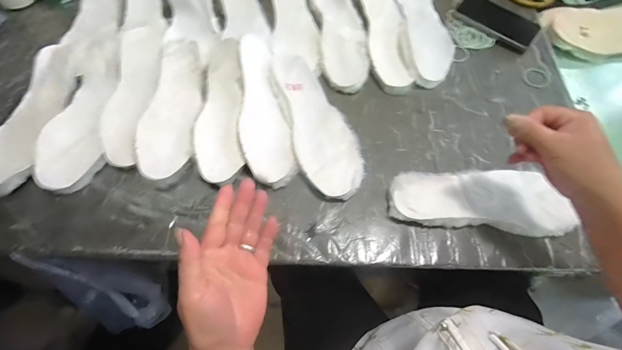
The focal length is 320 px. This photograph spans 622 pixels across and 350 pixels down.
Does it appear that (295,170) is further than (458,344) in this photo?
Yes

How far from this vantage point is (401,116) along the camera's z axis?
54.4 cm

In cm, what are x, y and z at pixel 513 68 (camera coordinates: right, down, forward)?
(36.8, -19.2, 57.4)

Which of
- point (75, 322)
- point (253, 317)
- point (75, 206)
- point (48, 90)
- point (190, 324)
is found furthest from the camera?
point (75, 322)

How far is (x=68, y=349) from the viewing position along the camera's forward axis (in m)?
0.804

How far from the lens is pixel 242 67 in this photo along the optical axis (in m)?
0.535

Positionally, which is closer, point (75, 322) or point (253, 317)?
point (253, 317)

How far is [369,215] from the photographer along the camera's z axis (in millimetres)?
463

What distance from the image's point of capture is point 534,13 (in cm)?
64.8

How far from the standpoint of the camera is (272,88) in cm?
53.9

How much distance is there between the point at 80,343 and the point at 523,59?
4.064ft

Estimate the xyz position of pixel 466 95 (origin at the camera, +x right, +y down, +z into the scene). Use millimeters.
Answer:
(274, -139, 557)

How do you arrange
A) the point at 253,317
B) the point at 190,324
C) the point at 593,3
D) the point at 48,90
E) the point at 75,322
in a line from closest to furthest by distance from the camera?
the point at 190,324, the point at 253,317, the point at 48,90, the point at 593,3, the point at 75,322

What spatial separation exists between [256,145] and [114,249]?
23.8cm

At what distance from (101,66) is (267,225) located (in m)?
0.453

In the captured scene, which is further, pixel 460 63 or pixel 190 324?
pixel 460 63

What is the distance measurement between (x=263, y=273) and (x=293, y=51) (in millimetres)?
419

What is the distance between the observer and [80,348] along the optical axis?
0.858 m

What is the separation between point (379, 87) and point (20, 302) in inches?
33.64

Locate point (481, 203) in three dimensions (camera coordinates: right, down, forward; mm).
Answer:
(244, 41, 454)

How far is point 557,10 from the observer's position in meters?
0.648

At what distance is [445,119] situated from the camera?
53.4cm

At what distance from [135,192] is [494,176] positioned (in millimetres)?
531
